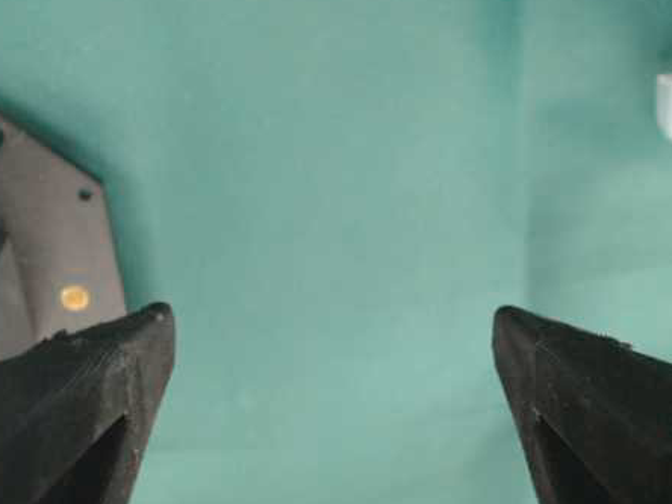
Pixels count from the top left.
distance from camera to the spot at pixel column 267, row 5? Answer in a sentence.
Relative to the camera, the spot at pixel column 267, row 5 sits at a depth of 0.395m.

Let me know the depth of the spot at pixel column 215, row 314. Answer in a sentence.
Relative to the camera, the spot at pixel column 215, row 314 sits at a depth of 0.445m.

What's farther from the viewpoint: the spot at pixel column 330, row 450 or the spot at pixel column 91, row 277? Answer in a sentence.
Between the spot at pixel column 91, row 277 and the spot at pixel column 330, row 450, the one that lies farther from the camera is the spot at pixel column 330, row 450.

Work out which of the spot at pixel column 498, row 489 and the spot at pixel column 14, row 108 is closer to the camera. Answer in a sentence.
Of the two, the spot at pixel column 498, row 489 and the spot at pixel column 14, row 108, the one nearest the camera is the spot at pixel column 14, row 108.

What depth does the camera see the spot at pixel column 645, row 385 at? Answer in a sentence.
In this image, the depth of the spot at pixel column 645, row 385 is roughly 0.115m.

how far is it the spot at pixel column 330, row 450 to the spot at pixel column 215, row 314
Answer in a sentence.
The vector from the spot at pixel column 330, row 450 to the spot at pixel column 215, row 314 has a length of 0.095m.

Estimate the distance that separates the spot at pixel column 14, row 108 and the spot at pixel column 645, row 385. Answer in a sentence.
The 3D distance between the spot at pixel column 14, row 108 and the spot at pixel column 645, row 385 comes to 0.338m.

